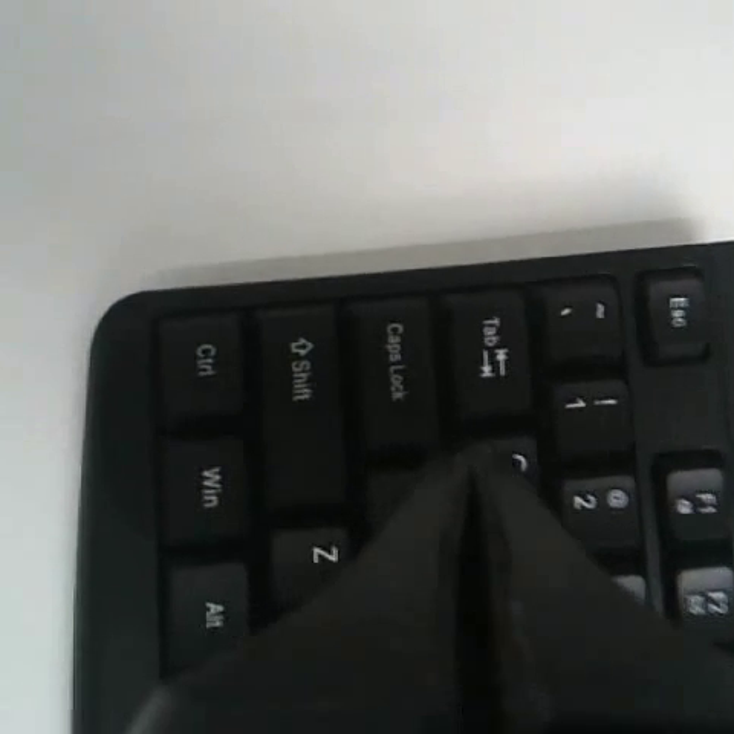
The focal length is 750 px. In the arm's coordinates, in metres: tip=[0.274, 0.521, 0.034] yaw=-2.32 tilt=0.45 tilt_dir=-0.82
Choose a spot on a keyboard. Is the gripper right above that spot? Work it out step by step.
Keyboard: pixel (268, 416)
Where the gripper would land: (457, 509)
Offset right in the picture ~ -0.037 m
Offset up in the picture ~ 0.020 m
Picture right, in the arm's axes = (cos(yaw), sin(yaw)) = (cos(-2.32), sin(-2.32)) = (-0.681, -0.732)
Picture up, in the arm's axes = (-sin(yaw), cos(yaw)) = (0.732, -0.681)
Move = offset right * picture right + offset up * picture up = -0.037 * (-0.681, -0.732) + 0.020 * (0.732, -0.681) = (0.040, 0.013) m
Target = tip + move = (0.274, 0.521) + (0.040, 0.013) = (0.314, 0.534) m
Length of the move = sqrt(0.040**2 + 0.013**2) = 0.042 m
Lined up (within 0.02 m)? 0.042 >= 0.02, so no
